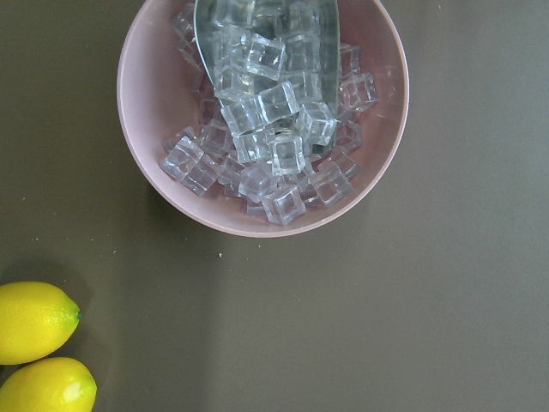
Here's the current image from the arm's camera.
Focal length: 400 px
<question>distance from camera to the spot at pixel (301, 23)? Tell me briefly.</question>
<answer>Roughly 27.8 cm.</answer>
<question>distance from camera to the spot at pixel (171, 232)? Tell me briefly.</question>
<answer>Roughly 37.2 cm.</answer>
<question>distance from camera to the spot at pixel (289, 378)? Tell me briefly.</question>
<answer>Roughly 37.8 cm.</answer>
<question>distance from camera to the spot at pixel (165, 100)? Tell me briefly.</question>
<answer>Roughly 32.4 cm.</answer>
